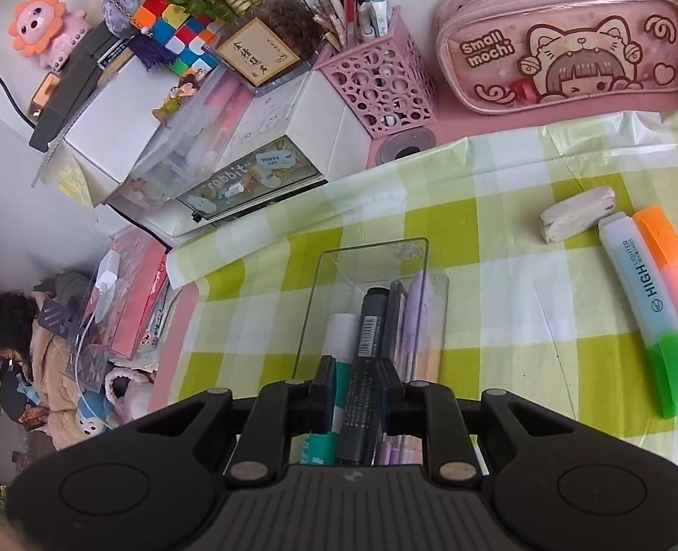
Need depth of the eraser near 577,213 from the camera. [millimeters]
163 millimeters
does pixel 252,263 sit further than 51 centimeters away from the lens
No
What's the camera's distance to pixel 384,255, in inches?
8.1 inches
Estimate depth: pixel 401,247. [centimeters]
19.4 centimeters
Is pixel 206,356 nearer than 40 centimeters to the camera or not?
Yes
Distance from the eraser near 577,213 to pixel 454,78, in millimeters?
140 millimeters
